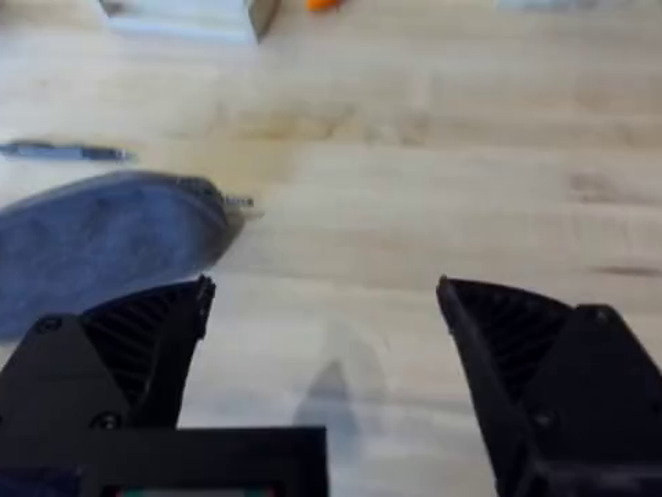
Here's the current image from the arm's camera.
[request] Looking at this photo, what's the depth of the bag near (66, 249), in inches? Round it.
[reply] Roughly 15 in from the viewpoint.
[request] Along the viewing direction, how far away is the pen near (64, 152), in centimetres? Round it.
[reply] It's 48 cm away.
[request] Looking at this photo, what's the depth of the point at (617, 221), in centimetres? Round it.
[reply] Around 40 cm.
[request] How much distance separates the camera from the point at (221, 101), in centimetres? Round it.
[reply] 49 cm, roughly.
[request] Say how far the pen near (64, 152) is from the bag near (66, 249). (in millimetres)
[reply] 157 mm or so.
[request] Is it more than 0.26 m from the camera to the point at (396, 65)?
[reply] yes
